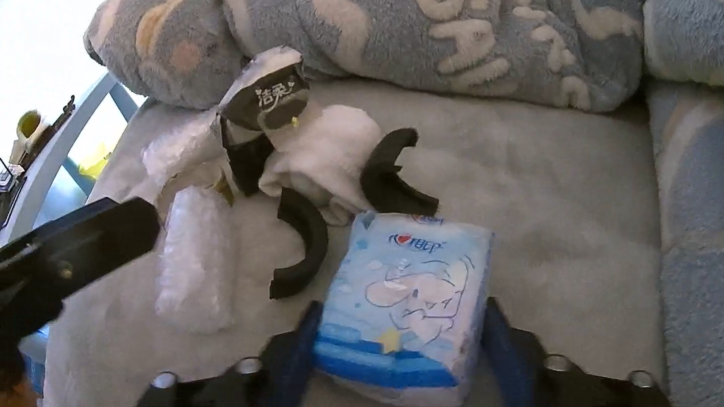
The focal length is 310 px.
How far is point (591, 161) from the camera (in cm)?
16.5
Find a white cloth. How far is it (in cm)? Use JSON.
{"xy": [320, 161], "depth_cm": 13.0}
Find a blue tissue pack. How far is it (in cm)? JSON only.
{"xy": [399, 335], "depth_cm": 9.3}
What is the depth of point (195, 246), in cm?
10.6
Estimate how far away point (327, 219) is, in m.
0.147
